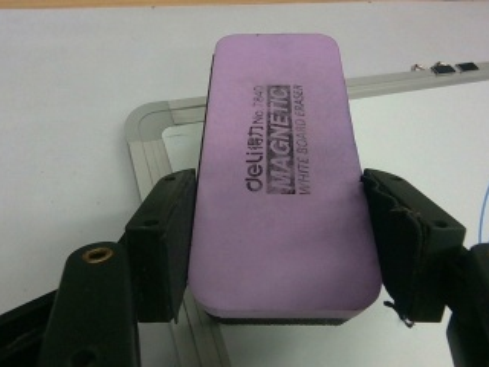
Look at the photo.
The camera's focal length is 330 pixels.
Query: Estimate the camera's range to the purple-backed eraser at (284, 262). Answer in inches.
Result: The purple-backed eraser at (284, 262) sits about 3 in away.
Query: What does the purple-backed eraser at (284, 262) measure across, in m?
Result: It measures about 0.04 m.
